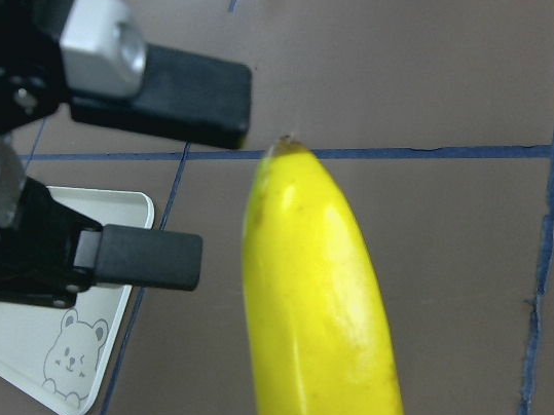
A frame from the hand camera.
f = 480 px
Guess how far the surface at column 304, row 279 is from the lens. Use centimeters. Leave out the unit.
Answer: 11.4
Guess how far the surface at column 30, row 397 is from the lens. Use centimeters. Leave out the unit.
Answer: 60.2
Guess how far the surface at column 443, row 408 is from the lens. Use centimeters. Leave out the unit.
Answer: 32.2
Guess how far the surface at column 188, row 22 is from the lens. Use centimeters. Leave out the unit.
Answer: 68.2
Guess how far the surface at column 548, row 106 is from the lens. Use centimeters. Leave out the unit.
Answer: 34.8
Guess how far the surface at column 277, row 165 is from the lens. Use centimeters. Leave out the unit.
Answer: 13.1
